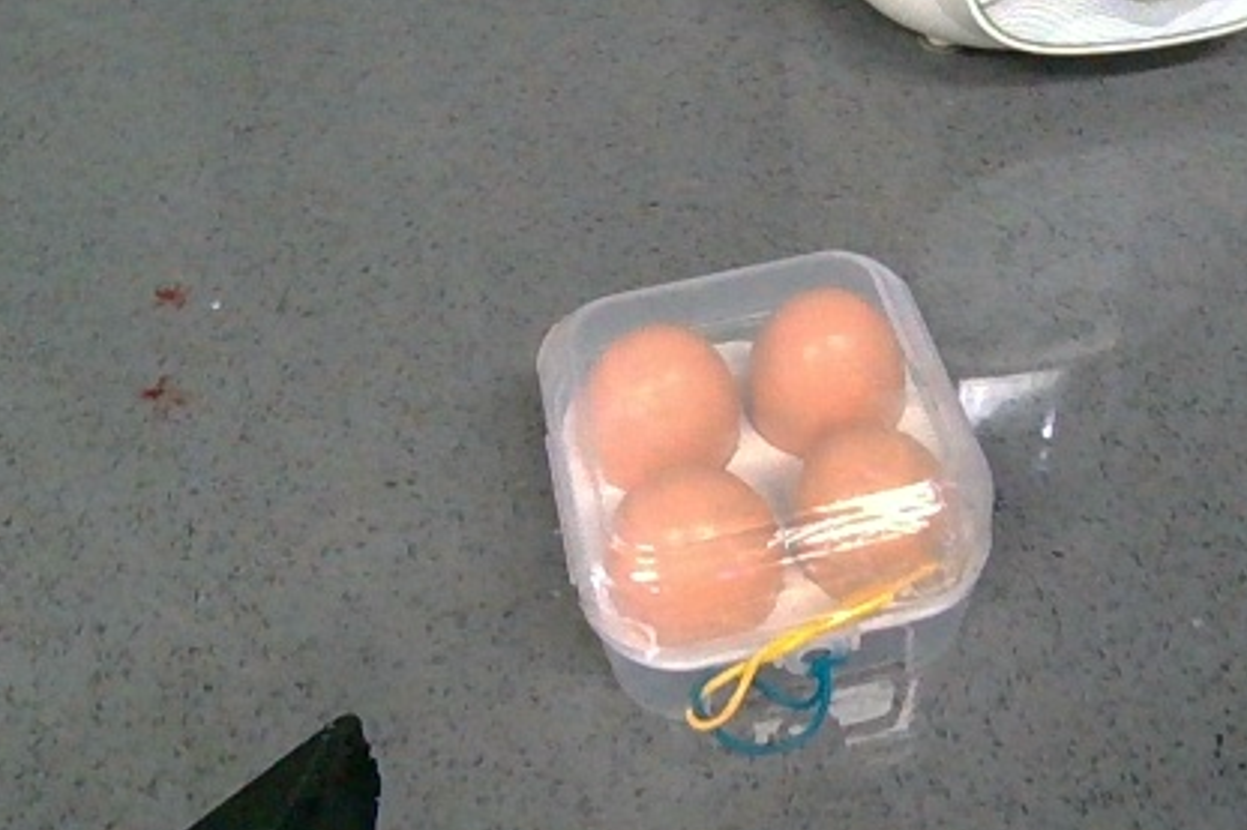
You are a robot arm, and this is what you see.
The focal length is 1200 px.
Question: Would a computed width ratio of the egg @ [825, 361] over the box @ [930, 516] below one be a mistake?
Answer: no

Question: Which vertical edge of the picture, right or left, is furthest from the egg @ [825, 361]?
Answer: left

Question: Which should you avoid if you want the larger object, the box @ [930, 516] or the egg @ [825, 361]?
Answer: the egg

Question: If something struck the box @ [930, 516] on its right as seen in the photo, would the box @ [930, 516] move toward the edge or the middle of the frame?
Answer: the middle

